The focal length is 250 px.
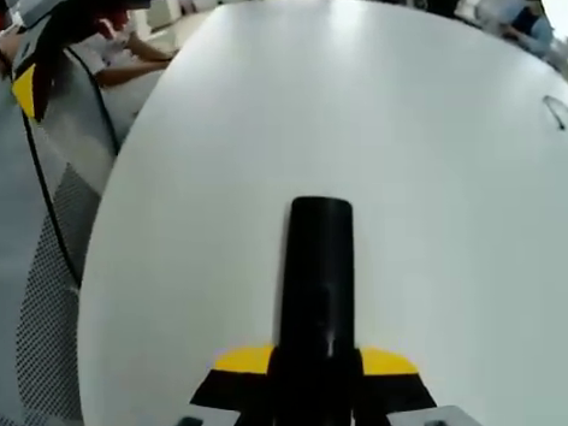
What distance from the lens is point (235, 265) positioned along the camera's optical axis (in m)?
0.150

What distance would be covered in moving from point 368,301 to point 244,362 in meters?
0.080

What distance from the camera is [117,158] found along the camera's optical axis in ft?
0.687

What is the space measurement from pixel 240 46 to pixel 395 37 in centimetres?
24.9

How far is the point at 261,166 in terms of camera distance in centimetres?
18.6

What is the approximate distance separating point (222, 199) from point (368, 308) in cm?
11.9

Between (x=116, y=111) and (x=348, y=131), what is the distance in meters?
0.241

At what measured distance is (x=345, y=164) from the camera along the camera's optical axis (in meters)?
0.182

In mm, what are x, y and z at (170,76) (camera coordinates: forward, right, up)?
(277, -154, 179)

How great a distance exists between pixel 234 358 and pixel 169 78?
0.324 metres

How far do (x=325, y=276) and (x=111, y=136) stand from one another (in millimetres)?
244

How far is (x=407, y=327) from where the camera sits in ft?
0.402

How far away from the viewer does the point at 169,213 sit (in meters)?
0.172

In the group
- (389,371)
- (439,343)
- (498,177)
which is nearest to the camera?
(389,371)

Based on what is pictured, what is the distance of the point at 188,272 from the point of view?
15.0 cm

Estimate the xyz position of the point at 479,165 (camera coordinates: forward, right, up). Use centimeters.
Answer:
(17.7, 17.4, 4.5)

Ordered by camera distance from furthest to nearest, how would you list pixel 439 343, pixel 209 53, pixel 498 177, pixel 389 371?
pixel 209 53, pixel 498 177, pixel 439 343, pixel 389 371

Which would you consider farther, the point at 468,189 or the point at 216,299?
the point at 468,189

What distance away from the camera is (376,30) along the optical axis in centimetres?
33.2

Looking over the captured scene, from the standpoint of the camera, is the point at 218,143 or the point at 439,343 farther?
the point at 218,143

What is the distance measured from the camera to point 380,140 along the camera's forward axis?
193 mm

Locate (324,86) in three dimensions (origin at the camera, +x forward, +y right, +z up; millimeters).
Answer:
(236, 38, 131)

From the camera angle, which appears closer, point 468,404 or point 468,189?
point 468,404
